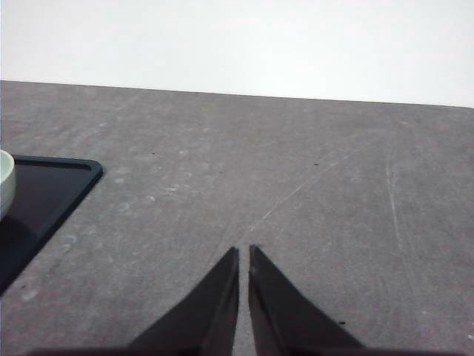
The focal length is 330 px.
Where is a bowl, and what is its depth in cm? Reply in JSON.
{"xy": [5, 182], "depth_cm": 28.5}
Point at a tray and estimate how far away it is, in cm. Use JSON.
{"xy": [44, 196], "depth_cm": 36.4}
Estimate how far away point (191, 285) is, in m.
0.273
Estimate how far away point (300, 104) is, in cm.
67.2
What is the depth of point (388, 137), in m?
0.546
